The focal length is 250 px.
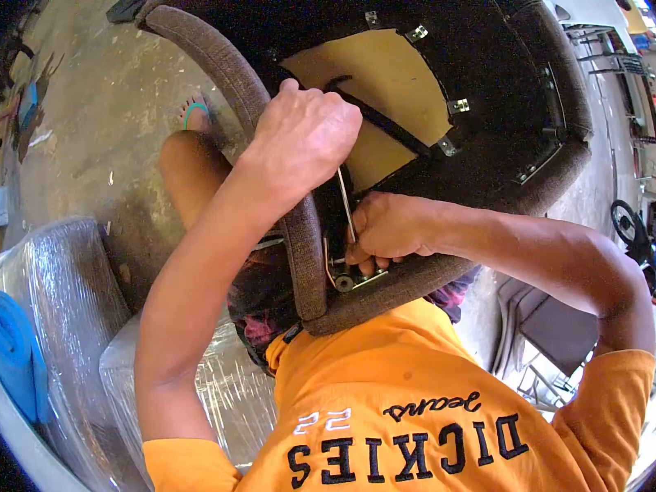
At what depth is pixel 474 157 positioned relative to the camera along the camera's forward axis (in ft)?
1.676

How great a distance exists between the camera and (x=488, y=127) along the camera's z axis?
0.477 meters

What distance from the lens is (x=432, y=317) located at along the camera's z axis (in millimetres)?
313

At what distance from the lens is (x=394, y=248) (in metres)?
0.232

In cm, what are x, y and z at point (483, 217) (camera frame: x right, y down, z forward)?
(12.9, -2.4, 18.0)

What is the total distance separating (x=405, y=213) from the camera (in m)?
0.214

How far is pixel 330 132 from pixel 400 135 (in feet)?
1.335

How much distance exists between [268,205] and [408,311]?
22.9cm

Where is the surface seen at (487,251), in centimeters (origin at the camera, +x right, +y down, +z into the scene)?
(13.7, 0.6, 18.6)

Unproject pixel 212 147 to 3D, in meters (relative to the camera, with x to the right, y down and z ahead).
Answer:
(-0.193, -0.162, 0.365)

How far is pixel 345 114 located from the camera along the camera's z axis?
0.615 feet

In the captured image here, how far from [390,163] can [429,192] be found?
11.6 cm

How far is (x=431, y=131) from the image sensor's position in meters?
0.500

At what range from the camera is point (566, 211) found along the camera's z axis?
111.5 centimetres

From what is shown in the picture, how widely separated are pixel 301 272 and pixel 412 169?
0.413m

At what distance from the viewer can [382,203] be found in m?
0.237
